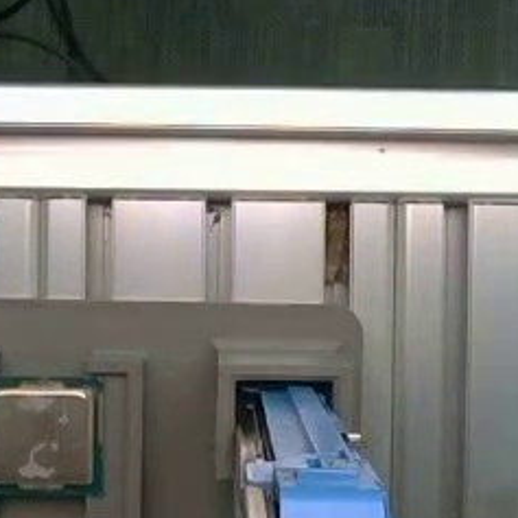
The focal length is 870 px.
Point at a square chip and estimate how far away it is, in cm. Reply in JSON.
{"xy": [42, 420], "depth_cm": 26.6}
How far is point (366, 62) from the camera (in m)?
1.120
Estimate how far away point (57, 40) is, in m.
1.113
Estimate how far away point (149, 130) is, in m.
0.287
